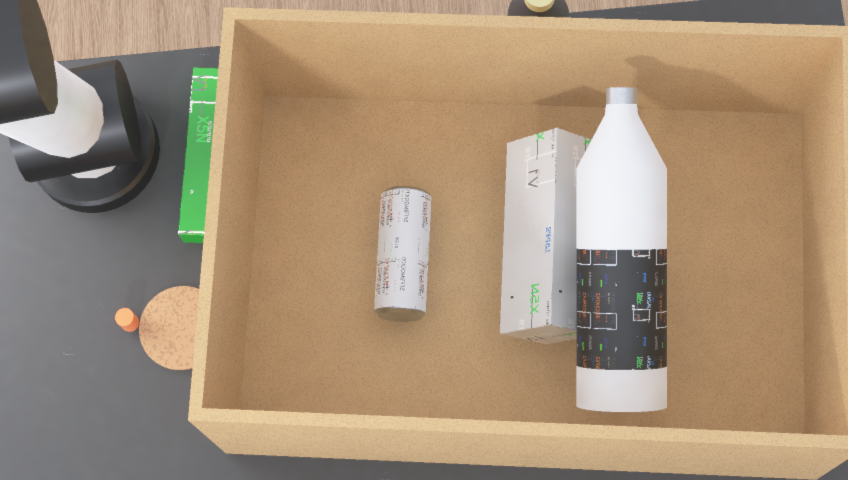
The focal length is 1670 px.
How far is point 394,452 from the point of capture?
5.379 ft

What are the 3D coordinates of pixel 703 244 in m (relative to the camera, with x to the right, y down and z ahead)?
(0.293, 0.005, 1.745)

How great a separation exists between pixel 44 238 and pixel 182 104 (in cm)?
20.7

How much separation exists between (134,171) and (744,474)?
2.308ft

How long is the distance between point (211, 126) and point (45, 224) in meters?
0.21

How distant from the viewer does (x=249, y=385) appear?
67.94 inches

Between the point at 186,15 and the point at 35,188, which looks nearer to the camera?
the point at 35,188

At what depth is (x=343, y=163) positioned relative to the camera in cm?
178.4

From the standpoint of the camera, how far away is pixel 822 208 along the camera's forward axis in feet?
5.37

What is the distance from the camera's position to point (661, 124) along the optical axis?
5.842 ft

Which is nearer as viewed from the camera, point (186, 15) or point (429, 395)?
point (429, 395)

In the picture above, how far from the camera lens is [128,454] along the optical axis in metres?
1.72

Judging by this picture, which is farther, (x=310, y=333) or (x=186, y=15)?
(x=186, y=15)

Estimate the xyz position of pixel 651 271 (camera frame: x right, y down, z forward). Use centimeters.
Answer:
(21.7, 3.0, 159.2)

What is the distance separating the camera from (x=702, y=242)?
5.726 feet

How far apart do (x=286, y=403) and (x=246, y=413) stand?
0.22m

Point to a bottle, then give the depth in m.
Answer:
(621, 265), 1.585 m

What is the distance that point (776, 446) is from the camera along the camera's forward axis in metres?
1.48

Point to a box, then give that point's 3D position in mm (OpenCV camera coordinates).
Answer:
[541,237], at (118, -2, 1666)
